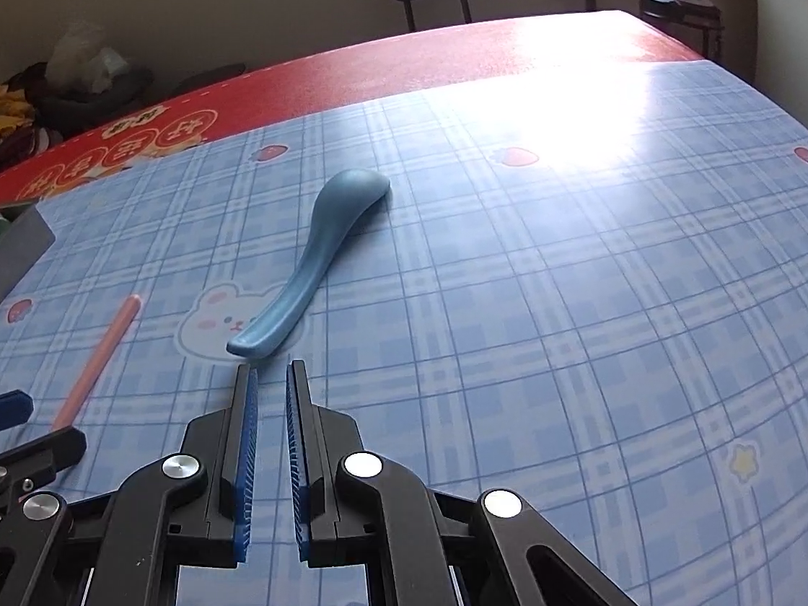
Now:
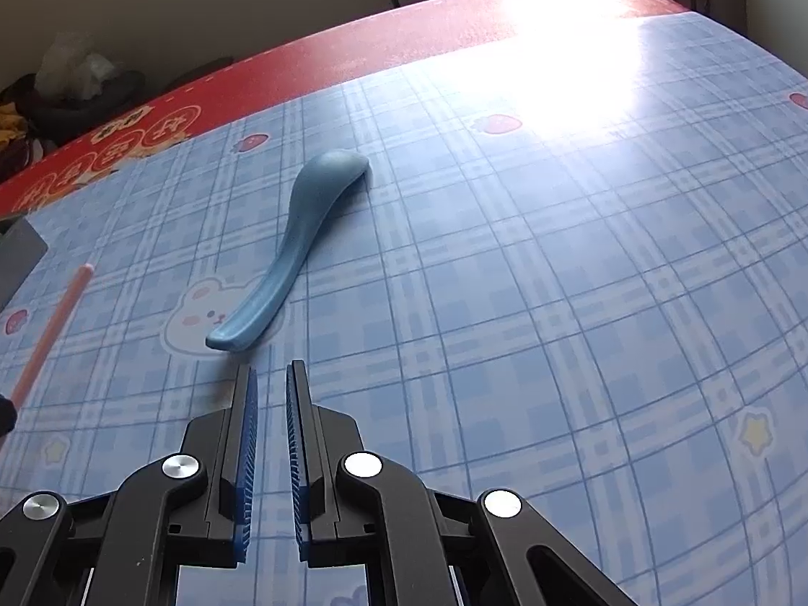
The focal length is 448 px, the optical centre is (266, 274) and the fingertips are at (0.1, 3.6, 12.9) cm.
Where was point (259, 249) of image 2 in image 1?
[276, 259]
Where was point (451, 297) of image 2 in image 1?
[468, 320]
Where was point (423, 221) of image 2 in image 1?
[442, 245]
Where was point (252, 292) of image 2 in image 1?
[272, 301]
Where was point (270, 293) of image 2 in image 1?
[290, 304]
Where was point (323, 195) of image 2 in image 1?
[346, 211]
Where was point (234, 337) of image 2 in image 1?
[256, 345]
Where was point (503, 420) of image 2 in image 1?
[514, 439]
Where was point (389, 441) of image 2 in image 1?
[405, 454]
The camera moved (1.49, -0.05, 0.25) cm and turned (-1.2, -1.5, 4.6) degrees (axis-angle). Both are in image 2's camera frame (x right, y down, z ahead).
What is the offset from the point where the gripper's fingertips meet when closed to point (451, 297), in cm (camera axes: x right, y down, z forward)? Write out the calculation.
Match in image 1: (468, 320)
Lens distortion: too large to triangulate
Depth ≈ 16.1 cm
Right of the camera ≈ 7.1 cm
Down from the camera ≈ 0.9 cm
From the fingertips = (right, down, depth) − fingertips = (7.1, 0.9, 16.1) − (0.1, 3.6, 12.9) = (7.0, -2.7, 3.2) cm
Would closing now pinch that exact spot? no
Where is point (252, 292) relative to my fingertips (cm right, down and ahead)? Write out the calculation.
Match in image 1: (272, 301)
Lens distortion: small
With the camera's turn undone = (272, 301) rotated by (1.2, 1.5, -4.6) degrees = (285, 291)
Shift in x = 285 − 252 = 33 px
Pixels from centre = 285 − 266 = 19 px
Depth = (focal length × move right − pixels from centre × move ahead) / shift = (448 × 1.49 − 19 × 0.25) / 33 = (667.52 − 4.75) / 33 = 662.77 / 33 = 20.1 cm
Right of the camera = (x − centre x) × depth / focal length = (252 − 266) × 20.1 / 448 = -0.6 cm
Down from the camera = (y − centre y) × depth / focal length = (292 − 274) × 20.1 / 448 = 0.8 cm
From the fingertips = (right, down, depth) − fingertips = (-0.6, 0.8, 20.1) − (0.1, 3.6, 12.9) = (-0.7, -2.8, 7.2) cm
Would closing now pinch that exact spot? no
